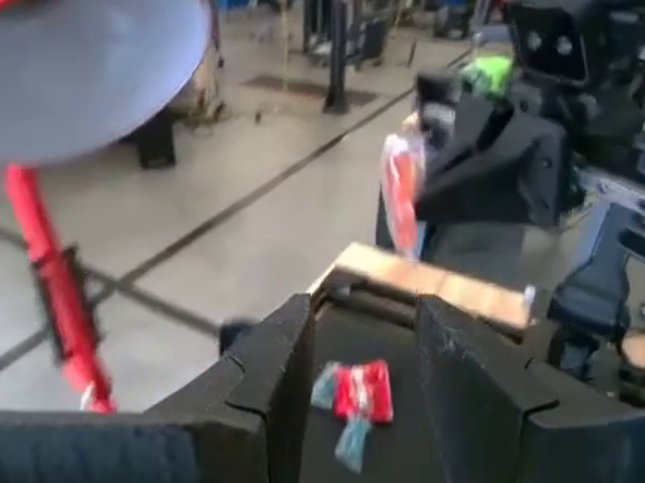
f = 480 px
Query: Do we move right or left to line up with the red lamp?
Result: left
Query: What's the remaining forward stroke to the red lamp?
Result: approximately 121 millimeters
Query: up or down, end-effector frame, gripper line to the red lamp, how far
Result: up by 61 millimeters
